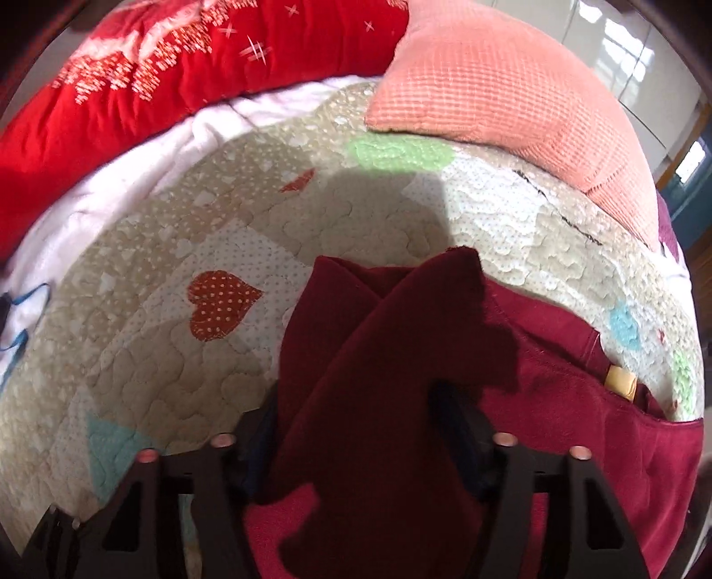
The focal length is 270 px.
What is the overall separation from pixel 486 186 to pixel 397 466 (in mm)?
212

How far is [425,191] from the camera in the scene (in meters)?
0.184

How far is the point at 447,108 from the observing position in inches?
6.79

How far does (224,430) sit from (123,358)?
7.9cm

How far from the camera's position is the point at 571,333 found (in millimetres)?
133

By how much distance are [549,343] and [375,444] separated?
116 mm

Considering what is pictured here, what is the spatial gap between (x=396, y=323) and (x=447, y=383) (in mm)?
31

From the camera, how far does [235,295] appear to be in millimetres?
139

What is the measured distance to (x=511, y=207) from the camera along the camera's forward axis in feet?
0.606

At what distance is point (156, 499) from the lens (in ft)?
0.145

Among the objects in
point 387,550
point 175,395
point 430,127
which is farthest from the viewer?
point 430,127

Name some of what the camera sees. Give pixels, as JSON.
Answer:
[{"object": "small tan tag", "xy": [621, 381]}, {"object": "red embroidered duvet", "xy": [134, 76]}, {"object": "salmon ribbed pillow", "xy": [503, 85]}]

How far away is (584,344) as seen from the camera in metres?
0.131

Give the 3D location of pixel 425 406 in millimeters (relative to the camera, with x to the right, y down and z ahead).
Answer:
(26, 35, 99)

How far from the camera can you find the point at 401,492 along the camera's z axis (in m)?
0.085

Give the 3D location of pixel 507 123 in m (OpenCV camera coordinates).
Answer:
(0.134, -0.172, 0.174)

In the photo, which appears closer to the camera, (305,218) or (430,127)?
(305,218)

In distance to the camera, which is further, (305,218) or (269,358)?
(305,218)
